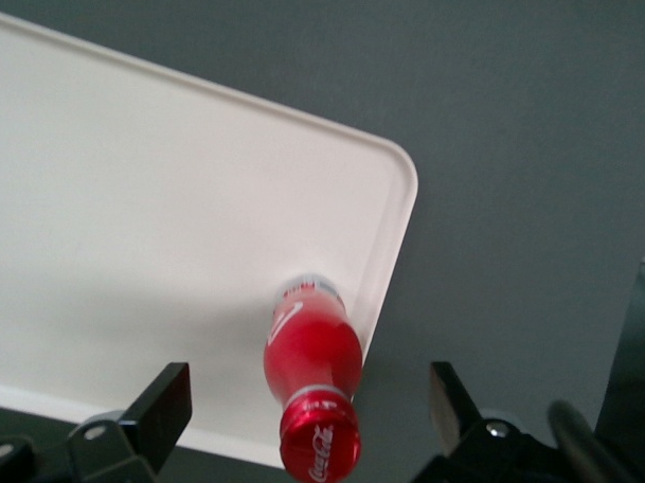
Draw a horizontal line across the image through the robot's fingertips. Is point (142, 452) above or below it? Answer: below
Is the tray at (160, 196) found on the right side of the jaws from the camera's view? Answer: no
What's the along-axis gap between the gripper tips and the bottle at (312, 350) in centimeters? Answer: 4.4 centimeters
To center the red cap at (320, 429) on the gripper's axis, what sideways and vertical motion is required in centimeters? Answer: right by 0.6 centimeters, down by 2.0 centimeters
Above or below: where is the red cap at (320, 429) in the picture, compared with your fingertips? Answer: below
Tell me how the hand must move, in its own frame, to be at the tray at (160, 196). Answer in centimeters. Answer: left by 11.5 centimeters, up by 5.9 centimeters, forward by 14.8 centimeters
